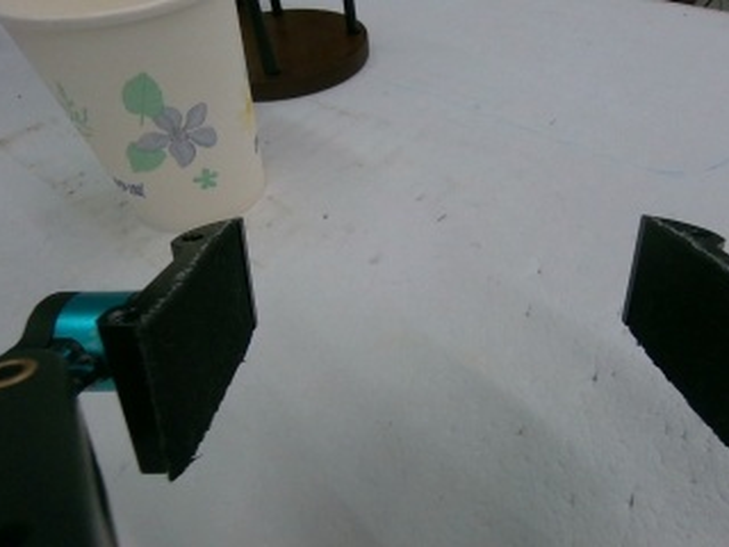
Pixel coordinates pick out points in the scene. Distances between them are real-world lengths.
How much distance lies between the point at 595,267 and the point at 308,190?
114 millimetres

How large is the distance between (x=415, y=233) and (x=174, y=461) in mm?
125

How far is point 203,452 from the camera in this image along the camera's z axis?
0.427ft

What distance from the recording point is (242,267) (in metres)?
0.104

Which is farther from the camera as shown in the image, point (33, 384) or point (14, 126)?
point (14, 126)

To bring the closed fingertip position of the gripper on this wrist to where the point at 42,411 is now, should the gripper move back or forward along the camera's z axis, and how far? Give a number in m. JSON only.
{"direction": "back", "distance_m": 0.053}

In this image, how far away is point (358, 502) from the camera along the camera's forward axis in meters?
0.117

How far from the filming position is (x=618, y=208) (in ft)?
0.594

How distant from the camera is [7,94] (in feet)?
0.963

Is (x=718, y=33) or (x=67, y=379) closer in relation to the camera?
(x=67, y=379)

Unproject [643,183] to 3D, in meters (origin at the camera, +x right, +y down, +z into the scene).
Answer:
(0.112, -0.036, 0.190)

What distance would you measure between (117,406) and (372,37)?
26.6 centimetres

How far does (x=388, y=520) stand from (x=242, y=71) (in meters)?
0.148

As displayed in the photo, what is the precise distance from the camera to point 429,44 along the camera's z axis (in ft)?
0.986

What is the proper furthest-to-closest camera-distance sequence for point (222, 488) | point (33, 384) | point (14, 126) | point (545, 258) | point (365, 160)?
point (14, 126), point (365, 160), point (545, 258), point (222, 488), point (33, 384)

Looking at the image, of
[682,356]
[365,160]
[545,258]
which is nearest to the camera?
[682,356]

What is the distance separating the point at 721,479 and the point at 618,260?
0.243 ft

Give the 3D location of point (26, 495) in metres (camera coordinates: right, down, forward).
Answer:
(-0.031, 0.021, 0.048)

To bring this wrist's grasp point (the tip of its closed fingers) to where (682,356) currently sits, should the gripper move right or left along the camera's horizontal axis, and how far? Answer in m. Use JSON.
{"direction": "right", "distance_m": 0.040}

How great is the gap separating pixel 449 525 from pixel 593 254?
0.338ft

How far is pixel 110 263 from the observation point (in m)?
0.185

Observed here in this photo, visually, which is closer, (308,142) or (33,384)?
(33,384)

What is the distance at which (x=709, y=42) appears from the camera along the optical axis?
0.902 ft

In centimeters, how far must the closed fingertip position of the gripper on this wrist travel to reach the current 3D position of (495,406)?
3.9

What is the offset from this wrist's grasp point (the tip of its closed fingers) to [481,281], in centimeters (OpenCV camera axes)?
(2.2, -0.4, 5.1)

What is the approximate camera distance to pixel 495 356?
0.141 meters

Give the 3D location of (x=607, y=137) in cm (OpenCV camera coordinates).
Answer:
(10.9, -6.1, 21.5)
